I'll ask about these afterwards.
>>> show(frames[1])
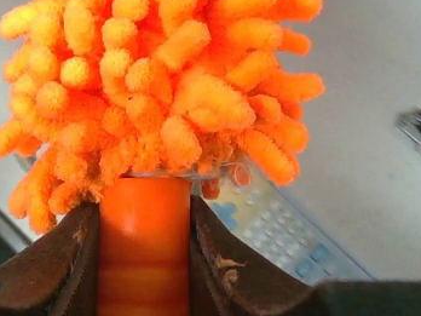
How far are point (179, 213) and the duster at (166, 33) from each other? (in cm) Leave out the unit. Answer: 4.4
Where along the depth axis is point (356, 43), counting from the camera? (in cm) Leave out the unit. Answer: 36.3
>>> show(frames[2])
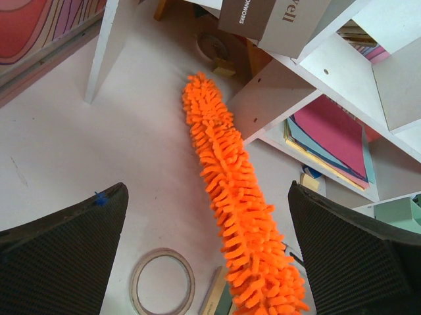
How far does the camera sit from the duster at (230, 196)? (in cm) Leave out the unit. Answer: 33.8
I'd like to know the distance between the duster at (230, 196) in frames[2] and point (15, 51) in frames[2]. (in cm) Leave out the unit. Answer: 39.7
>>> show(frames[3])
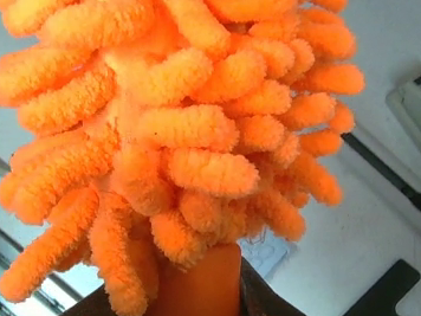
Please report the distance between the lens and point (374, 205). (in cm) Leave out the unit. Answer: 36.7
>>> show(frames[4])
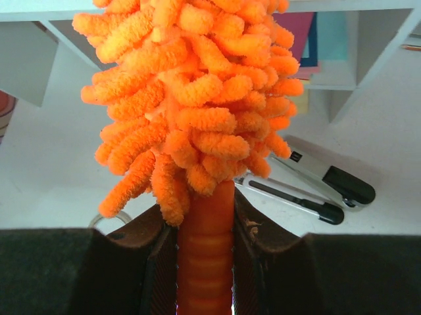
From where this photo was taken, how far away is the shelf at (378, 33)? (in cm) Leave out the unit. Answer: 24.2
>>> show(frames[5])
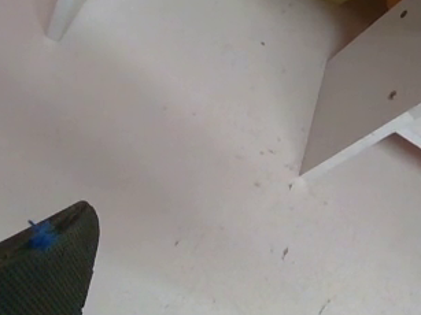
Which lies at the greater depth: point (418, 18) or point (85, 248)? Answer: point (418, 18)
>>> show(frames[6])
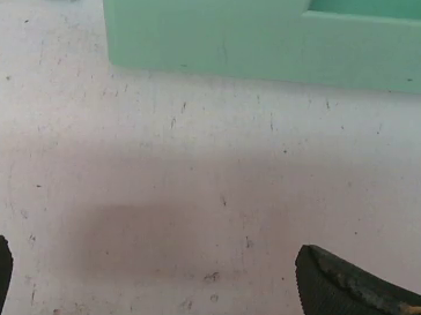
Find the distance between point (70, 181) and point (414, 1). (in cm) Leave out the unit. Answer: 17.0
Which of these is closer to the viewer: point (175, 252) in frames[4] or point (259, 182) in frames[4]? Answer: point (175, 252) in frames[4]
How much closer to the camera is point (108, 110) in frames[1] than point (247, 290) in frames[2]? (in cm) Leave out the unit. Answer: 15.4
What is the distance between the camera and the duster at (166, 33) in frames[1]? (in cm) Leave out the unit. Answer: 11.2
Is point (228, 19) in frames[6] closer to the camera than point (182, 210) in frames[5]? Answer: Yes.
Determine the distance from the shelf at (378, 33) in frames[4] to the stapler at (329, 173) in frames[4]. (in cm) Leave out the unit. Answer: 17.1
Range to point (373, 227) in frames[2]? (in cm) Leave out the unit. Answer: 8.3
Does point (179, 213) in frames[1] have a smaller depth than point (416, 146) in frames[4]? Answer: Yes.
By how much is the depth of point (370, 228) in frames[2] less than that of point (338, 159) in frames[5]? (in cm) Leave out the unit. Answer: 36.8
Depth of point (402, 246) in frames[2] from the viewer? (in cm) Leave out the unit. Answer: 6.2
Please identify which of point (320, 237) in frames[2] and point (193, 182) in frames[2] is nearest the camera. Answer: point (320, 237) in frames[2]
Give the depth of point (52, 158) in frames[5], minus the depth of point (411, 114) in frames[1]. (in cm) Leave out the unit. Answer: 5.3
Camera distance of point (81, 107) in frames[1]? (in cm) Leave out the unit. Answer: 11.2
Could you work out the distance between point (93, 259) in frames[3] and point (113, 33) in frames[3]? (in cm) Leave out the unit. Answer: 4.4
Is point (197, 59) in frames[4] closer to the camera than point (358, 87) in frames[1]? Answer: Yes.
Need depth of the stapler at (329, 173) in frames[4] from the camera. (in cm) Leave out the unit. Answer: 34.6
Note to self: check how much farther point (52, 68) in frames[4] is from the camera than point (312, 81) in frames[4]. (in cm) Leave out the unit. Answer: 24.6
